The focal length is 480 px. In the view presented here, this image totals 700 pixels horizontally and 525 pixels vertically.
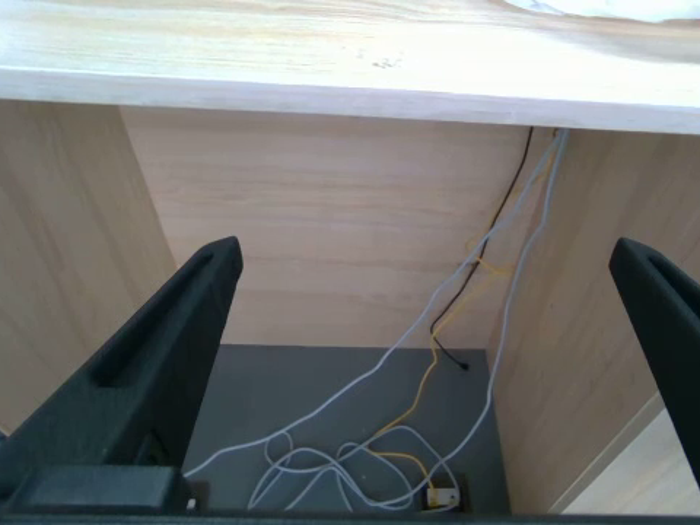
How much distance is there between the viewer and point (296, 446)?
45.32 inches

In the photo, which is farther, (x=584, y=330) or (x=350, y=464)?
(x=350, y=464)

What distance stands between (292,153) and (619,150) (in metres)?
0.539

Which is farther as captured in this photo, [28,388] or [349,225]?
[349,225]

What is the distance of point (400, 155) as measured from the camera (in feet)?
2.906

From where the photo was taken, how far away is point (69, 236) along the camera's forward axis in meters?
0.749

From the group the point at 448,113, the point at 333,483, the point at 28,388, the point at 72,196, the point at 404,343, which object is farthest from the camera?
the point at 404,343

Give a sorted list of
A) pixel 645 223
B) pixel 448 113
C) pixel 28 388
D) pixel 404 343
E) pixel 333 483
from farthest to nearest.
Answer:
pixel 404 343 > pixel 333 483 > pixel 28 388 > pixel 645 223 > pixel 448 113

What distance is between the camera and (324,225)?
1016 millimetres

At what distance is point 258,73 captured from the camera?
0.273 metres

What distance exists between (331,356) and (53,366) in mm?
698

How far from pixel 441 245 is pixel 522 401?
0.371 meters

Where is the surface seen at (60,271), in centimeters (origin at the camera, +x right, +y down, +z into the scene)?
(-40.5, 1.4, 72.8)

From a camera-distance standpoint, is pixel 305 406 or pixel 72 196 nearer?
pixel 72 196

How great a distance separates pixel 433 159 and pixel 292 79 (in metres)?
0.649

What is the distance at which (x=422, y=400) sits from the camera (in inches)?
47.65

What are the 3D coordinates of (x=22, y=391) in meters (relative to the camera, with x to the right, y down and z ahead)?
(-0.415, 0.165, 0.663)

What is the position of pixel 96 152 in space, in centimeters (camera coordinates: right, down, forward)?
(-39.8, -17.4, 81.8)

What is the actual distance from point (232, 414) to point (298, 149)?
26.83 inches

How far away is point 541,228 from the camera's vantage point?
911 mm

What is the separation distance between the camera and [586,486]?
0.709m

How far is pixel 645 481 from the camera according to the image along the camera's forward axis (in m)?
0.677

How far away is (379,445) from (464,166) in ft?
2.207
